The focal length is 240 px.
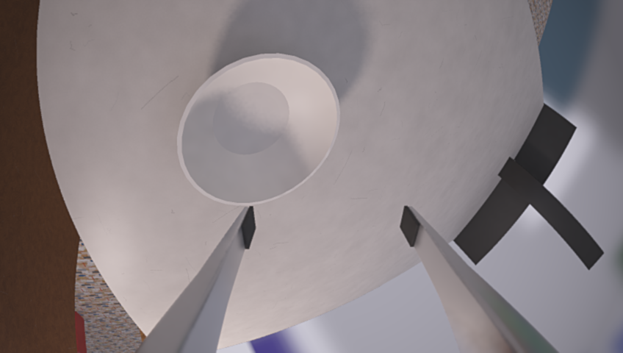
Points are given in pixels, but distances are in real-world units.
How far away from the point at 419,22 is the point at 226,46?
20.1cm

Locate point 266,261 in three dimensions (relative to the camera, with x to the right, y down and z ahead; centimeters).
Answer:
(-6.9, 13.0, 35.0)

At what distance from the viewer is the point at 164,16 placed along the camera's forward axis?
0.108 m

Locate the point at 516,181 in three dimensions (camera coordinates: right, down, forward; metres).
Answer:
(1.081, 0.025, 0.937)

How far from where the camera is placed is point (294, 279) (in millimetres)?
449

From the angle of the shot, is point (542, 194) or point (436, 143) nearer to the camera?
point (436, 143)

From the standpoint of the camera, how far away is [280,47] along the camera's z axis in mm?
164

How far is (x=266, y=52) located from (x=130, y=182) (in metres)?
0.156

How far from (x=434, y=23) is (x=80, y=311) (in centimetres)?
272.4

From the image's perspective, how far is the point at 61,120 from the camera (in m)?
0.101

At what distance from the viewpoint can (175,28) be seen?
0.117 metres

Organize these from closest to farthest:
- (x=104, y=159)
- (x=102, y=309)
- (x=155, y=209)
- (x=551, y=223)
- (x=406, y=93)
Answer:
(x=104, y=159) < (x=155, y=209) < (x=406, y=93) < (x=551, y=223) < (x=102, y=309)

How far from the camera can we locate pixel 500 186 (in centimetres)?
123.0

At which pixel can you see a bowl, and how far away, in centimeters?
(258, 128), 19.8 centimeters

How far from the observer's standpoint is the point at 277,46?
0.162 metres

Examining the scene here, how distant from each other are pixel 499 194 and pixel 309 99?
1.634 metres

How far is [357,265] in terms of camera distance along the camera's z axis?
59.3 cm

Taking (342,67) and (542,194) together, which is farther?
(542,194)
